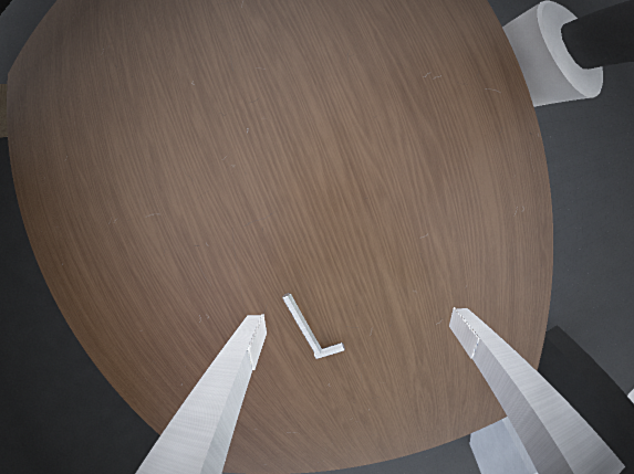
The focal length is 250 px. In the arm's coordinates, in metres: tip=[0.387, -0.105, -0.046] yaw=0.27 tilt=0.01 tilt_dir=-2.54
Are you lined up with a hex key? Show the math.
Hex key: at (308, 332)
Where the gripper would land: (355, 288)
Error right in the picture ≈ -0.033 m
Error up in the picture ≈ -0.031 m
Picture right, in the arm's axes = (cos(yaw), sin(yaw)) = (cos(0.27), sin(0.27)) = (0.964, 0.267)
Picture up, in the arm's axes = (-sin(yaw), cos(yaw)) = (-0.267, 0.964)
Move = error right × picture right + error up × picture up = -0.033 × (0.964, 0.267) + (-0.031) × (-0.267, 0.964) = (-0.024, -0.039) m
New position = tip + move = (0.387, -0.105) + (-0.024, -0.039) = (0.363, -0.144) m
Length of the move = √((-0.024)² + (-0.039)²) = 0.046 m
Lined up (within 0.02 m)? 0.046 ≥ 0.02, so no
